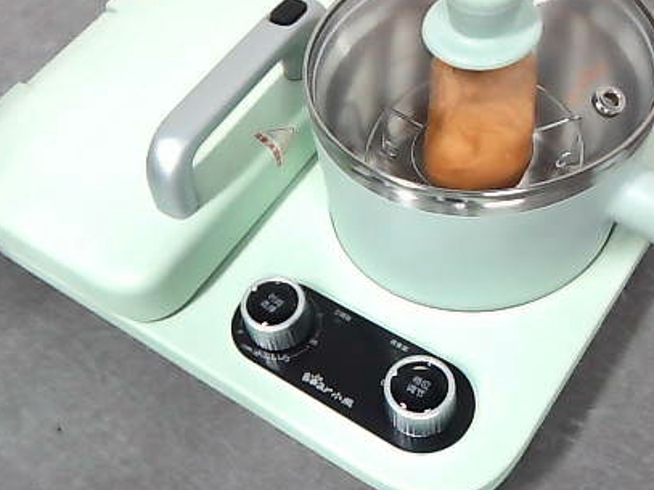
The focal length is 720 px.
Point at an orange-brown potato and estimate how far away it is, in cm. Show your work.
Location: (479, 111)
Edges: (428, 122), (534, 122)
Size in the image = 534 - 428 = 106 px
Actual size: about 4.7 cm
Depth = focal length * actual size / size in the image = 720 * 4.7 / 106 = 31.9 cm
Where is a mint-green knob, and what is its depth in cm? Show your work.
Location: (486, 23)
Edges: (425, 19), (540, 19)
Size in the image = 540 - 425 = 115 px
Actual size: about 4.8 cm
Depth = focal length * actual size / size in the image = 720 * 4.8 / 115 = 30.1 cm
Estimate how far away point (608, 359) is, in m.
0.406
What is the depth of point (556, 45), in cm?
33.9
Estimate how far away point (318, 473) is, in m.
0.395
